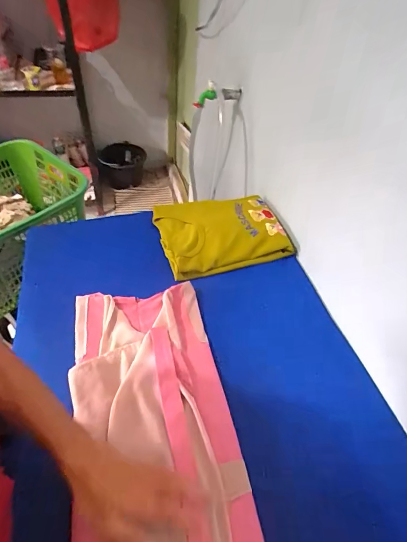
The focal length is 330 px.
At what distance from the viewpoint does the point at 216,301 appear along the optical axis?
0.834 metres

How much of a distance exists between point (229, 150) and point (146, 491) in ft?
4.152

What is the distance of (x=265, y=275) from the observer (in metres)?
0.824

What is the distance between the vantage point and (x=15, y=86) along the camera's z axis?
1509 mm

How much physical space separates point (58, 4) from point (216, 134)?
88.6 cm

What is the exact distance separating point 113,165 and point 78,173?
1171 mm

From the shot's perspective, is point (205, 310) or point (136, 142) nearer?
point (205, 310)

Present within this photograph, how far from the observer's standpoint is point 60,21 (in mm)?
1441

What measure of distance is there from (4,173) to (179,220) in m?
0.715

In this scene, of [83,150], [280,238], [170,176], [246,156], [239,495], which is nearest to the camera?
[239,495]

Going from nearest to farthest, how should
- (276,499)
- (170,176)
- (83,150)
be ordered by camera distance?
(276,499)
(83,150)
(170,176)

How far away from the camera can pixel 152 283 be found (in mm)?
969

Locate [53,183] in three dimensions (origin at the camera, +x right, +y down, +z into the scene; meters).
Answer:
(-0.512, -0.299, 1.118)

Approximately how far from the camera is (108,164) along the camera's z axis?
213.5 centimetres

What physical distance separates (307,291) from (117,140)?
2.139m

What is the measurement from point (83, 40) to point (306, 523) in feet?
6.394

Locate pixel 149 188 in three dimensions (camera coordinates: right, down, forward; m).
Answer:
(-0.369, -0.571, 2.266)

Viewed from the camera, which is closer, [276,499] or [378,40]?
[276,499]

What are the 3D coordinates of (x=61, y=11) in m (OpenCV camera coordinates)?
(-0.608, -1.111, 1.408)

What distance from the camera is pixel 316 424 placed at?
2.422ft

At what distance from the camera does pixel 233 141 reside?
1.319 metres

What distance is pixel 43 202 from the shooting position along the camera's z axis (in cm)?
116.7
